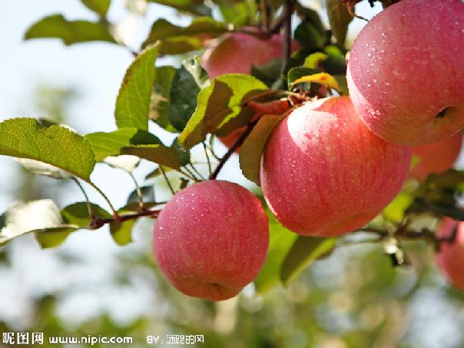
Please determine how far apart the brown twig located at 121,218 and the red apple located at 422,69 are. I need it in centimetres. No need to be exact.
22
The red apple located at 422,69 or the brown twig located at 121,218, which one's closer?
red apple
